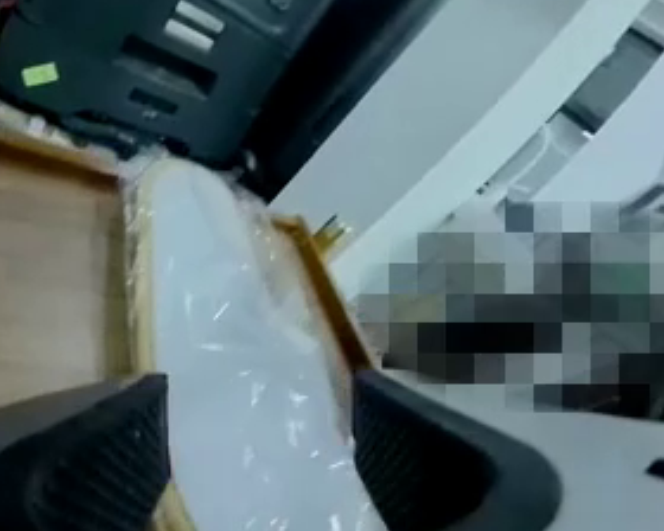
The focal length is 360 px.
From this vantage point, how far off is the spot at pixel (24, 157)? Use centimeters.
16.0 centimeters.
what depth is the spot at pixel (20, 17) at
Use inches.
Maybe 14.2 inches.
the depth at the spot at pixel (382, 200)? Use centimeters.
Roughly 66.4 centimeters.
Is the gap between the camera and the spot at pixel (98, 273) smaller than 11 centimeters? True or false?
False.
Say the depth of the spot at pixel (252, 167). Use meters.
Maybe 1.032 meters.
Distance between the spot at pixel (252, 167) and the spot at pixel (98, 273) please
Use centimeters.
~91.5 centimeters
